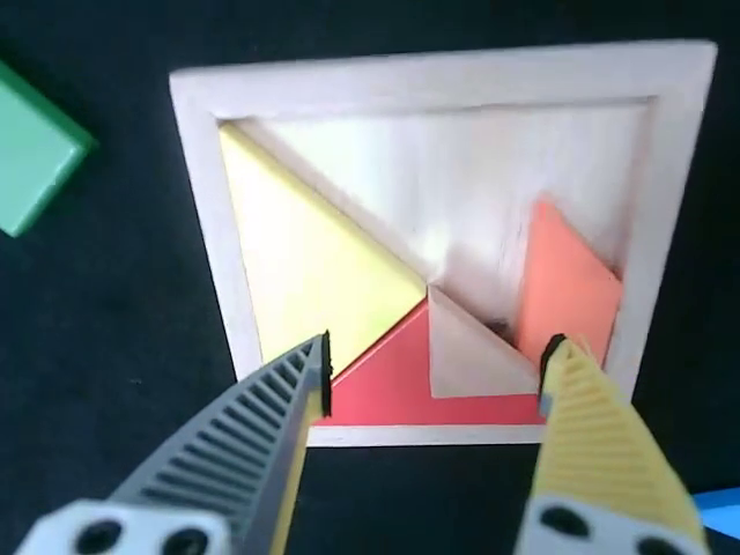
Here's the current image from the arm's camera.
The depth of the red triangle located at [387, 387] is 17 cm.
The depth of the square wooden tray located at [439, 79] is 13 cm.
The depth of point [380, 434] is 18 cm.
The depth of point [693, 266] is 16 cm.
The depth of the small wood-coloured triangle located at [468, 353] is 17 cm.
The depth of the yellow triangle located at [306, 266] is 16 cm.
